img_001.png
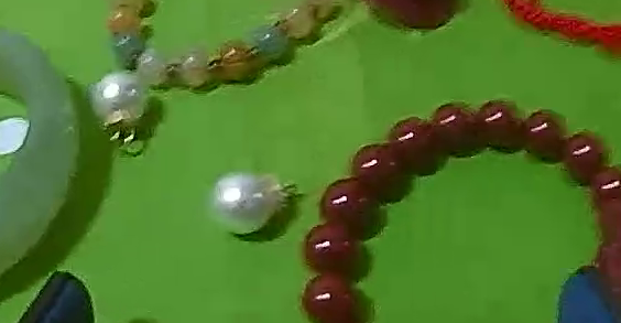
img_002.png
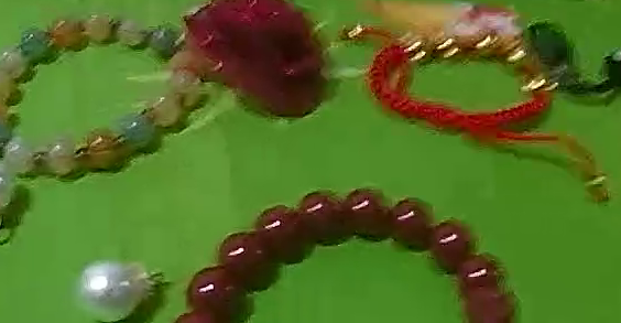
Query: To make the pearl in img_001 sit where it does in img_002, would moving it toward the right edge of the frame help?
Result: no
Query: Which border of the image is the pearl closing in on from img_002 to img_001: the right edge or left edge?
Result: right edge
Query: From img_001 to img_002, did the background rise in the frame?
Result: no
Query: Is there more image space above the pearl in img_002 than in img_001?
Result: yes
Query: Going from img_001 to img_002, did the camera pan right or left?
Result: right
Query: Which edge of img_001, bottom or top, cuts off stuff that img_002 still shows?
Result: top
